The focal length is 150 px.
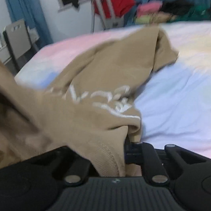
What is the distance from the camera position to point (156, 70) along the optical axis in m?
0.295

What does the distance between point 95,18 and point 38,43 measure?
0.830 metres

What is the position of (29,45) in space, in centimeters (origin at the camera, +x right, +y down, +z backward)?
(-81.8, -62.1, -133.5)

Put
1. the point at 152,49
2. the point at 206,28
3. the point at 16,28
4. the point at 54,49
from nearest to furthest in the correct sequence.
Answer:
1. the point at 152,49
2. the point at 206,28
3. the point at 54,49
4. the point at 16,28

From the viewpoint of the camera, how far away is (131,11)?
1.179 m

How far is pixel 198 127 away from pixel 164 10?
125.1 centimetres

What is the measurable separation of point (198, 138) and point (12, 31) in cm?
151.7

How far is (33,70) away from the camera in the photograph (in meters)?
0.516

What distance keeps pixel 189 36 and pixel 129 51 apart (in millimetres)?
266

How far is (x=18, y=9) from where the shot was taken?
4.589ft

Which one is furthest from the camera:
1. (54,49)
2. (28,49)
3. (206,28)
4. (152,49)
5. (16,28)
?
(28,49)

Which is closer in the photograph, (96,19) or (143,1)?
(143,1)

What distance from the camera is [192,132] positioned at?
175 millimetres

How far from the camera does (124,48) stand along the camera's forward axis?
291 millimetres

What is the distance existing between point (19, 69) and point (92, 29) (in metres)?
0.944

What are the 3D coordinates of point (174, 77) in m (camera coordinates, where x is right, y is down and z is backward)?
(0.135, -0.056, -0.268)

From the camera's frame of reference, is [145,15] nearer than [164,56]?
No

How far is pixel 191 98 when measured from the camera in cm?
21.8

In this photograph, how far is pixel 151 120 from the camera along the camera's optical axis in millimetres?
212

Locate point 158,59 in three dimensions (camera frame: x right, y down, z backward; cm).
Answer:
(11.5, -10.2, -30.1)

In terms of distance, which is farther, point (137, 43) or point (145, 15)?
point (145, 15)

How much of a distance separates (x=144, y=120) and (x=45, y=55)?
56.1 centimetres

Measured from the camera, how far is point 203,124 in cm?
17.6
